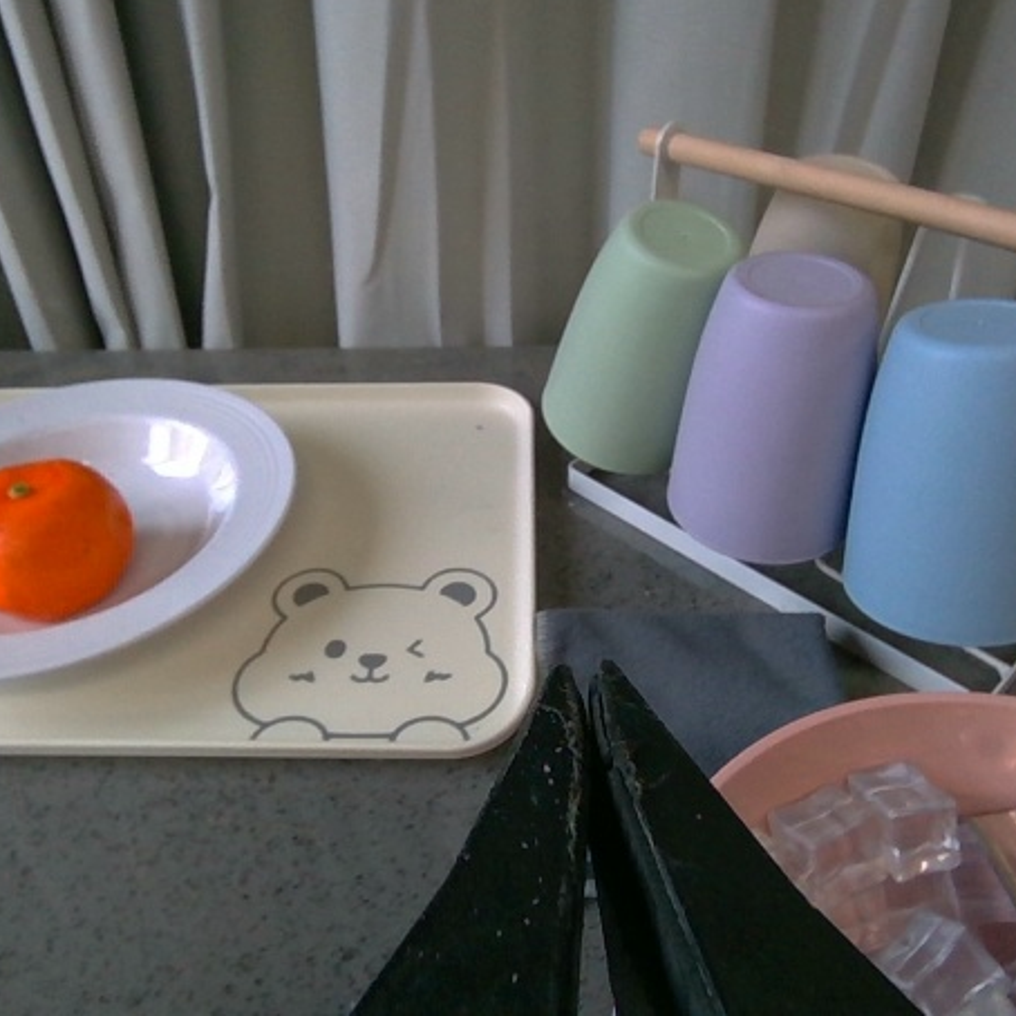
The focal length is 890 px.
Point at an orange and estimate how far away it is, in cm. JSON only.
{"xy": [43, 529], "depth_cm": 37.1}
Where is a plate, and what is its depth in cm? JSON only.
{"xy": [195, 457], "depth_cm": 47.3}
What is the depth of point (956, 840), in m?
0.238
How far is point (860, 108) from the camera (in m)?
0.498
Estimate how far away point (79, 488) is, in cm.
39.1
